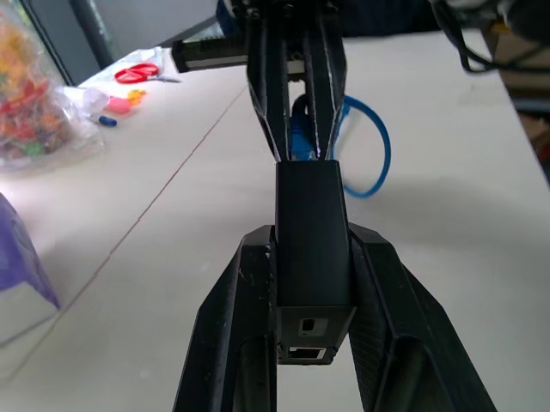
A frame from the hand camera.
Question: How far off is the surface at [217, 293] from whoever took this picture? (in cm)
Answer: 6.9 centimeters.

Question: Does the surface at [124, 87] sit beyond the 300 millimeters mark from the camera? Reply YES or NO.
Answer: YES.

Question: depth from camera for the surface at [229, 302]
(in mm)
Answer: 66 millimeters.

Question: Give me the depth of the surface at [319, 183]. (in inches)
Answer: 3.8 inches.

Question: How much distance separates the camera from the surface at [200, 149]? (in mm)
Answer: 428 millimeters.

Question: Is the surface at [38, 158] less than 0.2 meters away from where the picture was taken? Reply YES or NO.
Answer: NO.

